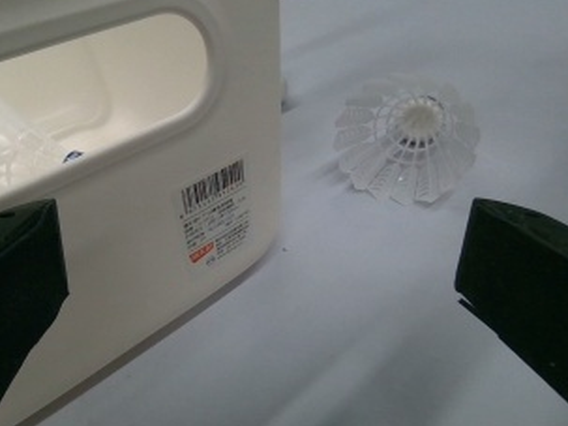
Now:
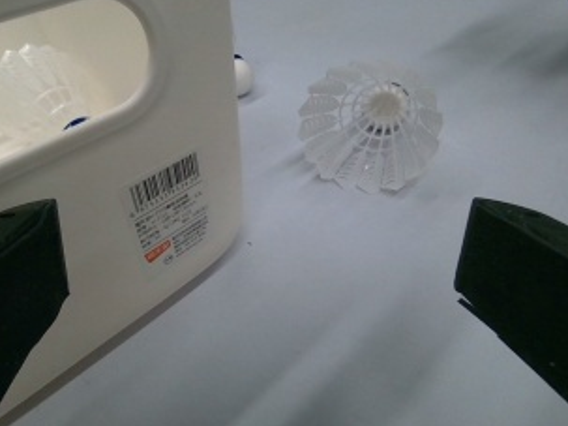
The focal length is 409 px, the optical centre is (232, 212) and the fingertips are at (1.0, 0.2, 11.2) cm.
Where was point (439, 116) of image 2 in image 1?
[475, 130]
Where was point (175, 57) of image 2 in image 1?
[231, 65]
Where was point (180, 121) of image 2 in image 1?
[231, 127]
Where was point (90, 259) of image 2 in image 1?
[140, 257]
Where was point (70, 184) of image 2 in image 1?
[127, 186]
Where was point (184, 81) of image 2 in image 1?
[238, 89]
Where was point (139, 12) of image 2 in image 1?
[201, 24]
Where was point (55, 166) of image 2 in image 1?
[115, 168]
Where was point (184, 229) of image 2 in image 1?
[227, 233]
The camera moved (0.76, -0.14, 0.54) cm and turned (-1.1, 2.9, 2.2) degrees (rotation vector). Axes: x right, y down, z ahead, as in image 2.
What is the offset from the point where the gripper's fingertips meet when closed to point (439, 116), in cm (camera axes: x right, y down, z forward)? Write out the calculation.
Match in image 1: (475, 130)
Lens distortion: small
Without the rotation = (475, 130) rotated by (1.1, -2.9, -2.2) degrees = (445, 116)
Disparity in x = 445 − 439 = 6 px, too small to triangulate
Depth by eye ≈ 17.9 cm
Right of the camera = (x − centre x) × depth / focal length = (439 − 232) × 17.9 / 409 = 9.1 cm
Down from the camera = (y − centre y) × depth / focal length = (116 − 212) × 17.9 / 409 = -4.2 cm
From the fingertips = (right, down, depth) − fingertips = (9.1, -4.2, 17.9) − (1.0, 0.2, 11.2) = (8.1, -4.4, 6.7) cm
Between the fingers? no
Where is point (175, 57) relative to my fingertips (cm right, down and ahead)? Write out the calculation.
Match in image 1: (231, 65)
Lens distortion: small
Without the rotation = (231, 65) rotated by (1.1, -2.9, -2.2) degrees = (204, 56)
Disparity in x = 204 − 175 = 29 px
Pixels from centre = 204 − 232 = -28 px
Depth = (focal length × move right − pixels from centre × move ahead) / disparity = (409 × 0.76 − (-28) × 0.54) / 29 = (310.84 − (-15.12)) / 29 = 325.96 / 29 = 11.2 cm
Right of the camera = (x − centre x) × depth / focal length = (175 − 232) × 11.2 / 409 = -1.6 cm
Down from the camera = (y − centre y) × depth / focal length = (57 − 212) × 11.2 / 409 = -4.2 cm
From the fingertips = (right, down, depth) − fingertips = (-1.6, -4.2, 11.2) − (1.0, 0.2, 11.2) = (-2.6, -4.4, 0.0) cm
Between the fingers? no
